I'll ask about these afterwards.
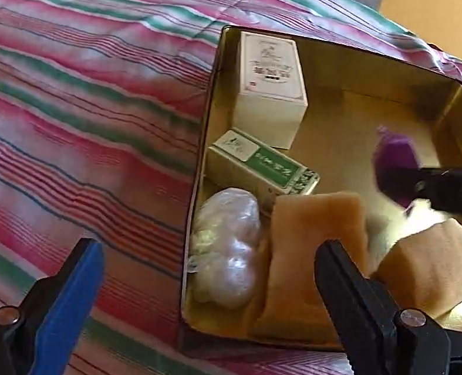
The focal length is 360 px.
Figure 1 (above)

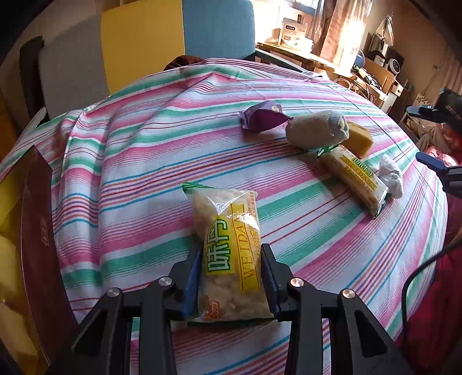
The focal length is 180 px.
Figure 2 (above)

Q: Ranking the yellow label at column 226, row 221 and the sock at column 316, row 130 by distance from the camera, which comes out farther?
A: the sock
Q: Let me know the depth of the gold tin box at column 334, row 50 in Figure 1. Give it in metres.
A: 0.327m
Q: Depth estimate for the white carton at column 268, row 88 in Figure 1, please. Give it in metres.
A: 0.260m
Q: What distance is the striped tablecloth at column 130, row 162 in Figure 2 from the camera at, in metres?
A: 0.162m
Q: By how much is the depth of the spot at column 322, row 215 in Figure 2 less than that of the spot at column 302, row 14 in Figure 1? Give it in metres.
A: 0.297m
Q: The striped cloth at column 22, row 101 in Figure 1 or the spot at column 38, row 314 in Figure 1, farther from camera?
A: the striped cloth at column 22, row 101 in Figure 1
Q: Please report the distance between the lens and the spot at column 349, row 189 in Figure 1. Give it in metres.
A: 0.279m
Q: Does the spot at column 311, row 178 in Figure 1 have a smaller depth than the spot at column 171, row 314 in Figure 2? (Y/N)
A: N
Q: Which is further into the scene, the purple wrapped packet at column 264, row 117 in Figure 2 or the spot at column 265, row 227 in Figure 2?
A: the purple wrapped packet at column 264, row 117 in Figure 2
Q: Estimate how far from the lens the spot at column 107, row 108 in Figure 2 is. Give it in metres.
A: 0.237m
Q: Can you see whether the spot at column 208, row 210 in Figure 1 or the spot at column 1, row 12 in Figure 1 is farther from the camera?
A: the spot at column 1, row 12 in Figure 1
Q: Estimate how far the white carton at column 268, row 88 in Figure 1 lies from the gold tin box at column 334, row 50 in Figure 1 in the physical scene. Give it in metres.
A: 0.117m
